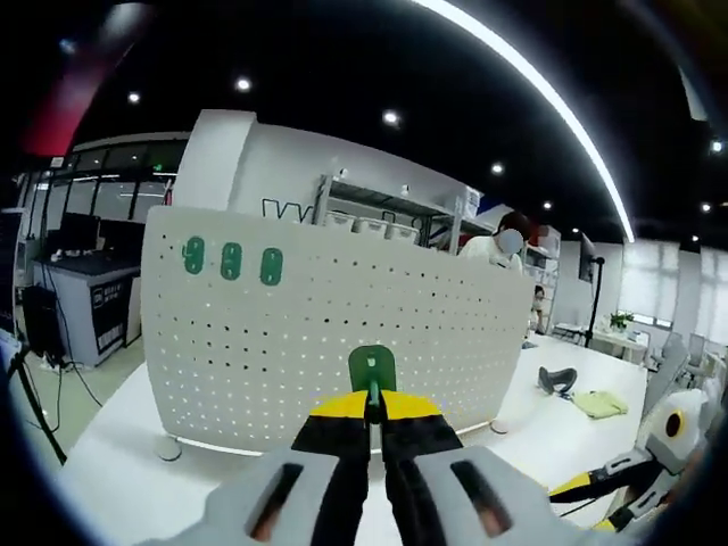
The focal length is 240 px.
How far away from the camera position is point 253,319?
27.0 centimetres

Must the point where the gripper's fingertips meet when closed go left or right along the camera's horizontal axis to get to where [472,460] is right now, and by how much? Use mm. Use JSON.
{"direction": "right", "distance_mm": 30}

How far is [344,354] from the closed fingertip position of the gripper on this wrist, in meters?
0.201

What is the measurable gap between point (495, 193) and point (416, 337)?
417.4 cm

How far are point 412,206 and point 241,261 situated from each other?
255.4cm

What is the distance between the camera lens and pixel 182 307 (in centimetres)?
23.5

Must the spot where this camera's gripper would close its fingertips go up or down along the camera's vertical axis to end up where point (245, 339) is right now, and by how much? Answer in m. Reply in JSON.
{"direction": "down", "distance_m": 0.027}

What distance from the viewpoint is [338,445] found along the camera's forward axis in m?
0.066

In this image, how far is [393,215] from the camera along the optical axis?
2.936m

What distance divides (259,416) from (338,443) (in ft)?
0.993

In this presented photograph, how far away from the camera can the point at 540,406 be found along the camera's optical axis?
520 mm

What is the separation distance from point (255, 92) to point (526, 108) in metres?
2.961

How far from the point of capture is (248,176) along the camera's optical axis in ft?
7.512

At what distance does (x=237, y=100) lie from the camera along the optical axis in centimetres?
193.5

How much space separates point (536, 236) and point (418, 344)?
5.072 metres

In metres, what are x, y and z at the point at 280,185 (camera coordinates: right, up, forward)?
(-1.011, 1.044, 2.435)

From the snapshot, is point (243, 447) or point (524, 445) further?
point (524, 445)

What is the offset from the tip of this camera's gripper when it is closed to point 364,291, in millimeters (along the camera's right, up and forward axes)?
(-5, 33, 190)

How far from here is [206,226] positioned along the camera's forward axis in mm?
236

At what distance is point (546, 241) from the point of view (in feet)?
12.686

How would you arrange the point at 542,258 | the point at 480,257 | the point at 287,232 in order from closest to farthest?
the point at 287,232, the point at 480,257, the point at 542,258

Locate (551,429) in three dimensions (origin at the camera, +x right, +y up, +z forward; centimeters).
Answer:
(47.3, -39.4, 39.8)

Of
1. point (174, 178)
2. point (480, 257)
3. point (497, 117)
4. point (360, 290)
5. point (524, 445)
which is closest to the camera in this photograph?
point (360, 290)

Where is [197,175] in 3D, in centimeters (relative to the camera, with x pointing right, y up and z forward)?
(-179.1, 106.6, 184.6)

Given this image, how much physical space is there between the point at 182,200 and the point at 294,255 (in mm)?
2523

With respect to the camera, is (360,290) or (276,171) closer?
(360,290)

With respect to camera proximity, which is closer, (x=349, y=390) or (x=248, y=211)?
(x=349, y=390)
